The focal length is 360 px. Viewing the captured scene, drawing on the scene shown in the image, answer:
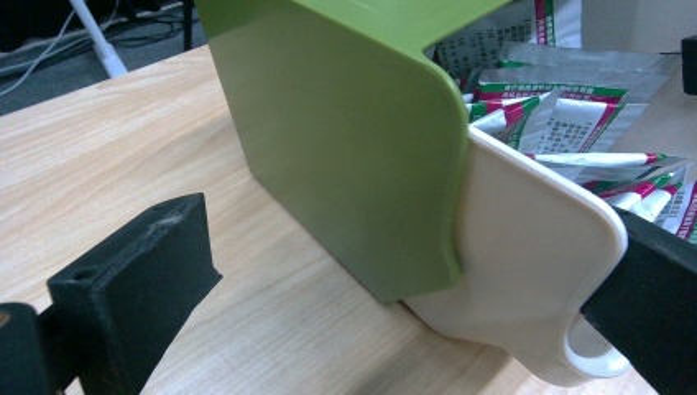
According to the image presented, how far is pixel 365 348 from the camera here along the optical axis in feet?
0.535

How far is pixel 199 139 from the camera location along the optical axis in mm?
257

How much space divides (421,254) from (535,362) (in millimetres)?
44

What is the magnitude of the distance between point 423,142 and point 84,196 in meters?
0.231

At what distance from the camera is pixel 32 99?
137.7 cm

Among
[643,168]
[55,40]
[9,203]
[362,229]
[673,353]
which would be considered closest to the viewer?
[673,353]

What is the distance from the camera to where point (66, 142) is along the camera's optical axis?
0.846 feet

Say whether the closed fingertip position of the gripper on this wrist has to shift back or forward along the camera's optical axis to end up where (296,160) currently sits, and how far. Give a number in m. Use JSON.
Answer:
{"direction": "forward", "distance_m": 0.046}

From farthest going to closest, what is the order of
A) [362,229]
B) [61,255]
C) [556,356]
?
1. [61,255]
2. [362,229]
3. [556,356]

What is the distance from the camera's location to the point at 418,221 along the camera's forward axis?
11.0 cm

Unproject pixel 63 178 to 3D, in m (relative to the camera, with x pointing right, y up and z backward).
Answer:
(-0.190, 0.013, -0.235)

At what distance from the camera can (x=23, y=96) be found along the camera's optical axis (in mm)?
1391

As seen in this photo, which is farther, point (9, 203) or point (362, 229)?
point (9, 203)

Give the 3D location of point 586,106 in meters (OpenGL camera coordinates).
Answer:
(0.095, 0.037, -0.141)

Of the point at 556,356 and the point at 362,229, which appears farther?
the point at 362,229

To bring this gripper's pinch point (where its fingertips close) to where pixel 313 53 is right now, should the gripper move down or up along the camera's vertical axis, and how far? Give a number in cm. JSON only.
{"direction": "up", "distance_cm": 5.0}

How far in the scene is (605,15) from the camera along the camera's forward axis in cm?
15.7

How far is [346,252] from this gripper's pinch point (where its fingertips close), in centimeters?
6.4

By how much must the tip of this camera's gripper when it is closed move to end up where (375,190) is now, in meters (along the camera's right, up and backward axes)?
(-0.001, 0.010, -0.006)

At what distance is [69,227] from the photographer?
210mm

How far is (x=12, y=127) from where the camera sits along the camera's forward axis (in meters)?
0.270

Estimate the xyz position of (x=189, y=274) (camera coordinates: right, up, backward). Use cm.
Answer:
(-3.5, -1.7, -7.8)

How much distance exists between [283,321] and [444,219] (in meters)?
0.107

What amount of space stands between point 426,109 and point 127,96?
29.7 cm

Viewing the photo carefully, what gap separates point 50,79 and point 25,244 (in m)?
1.714

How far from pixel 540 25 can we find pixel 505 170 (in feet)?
0.418

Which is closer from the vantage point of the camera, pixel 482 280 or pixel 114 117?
pixel 482 280
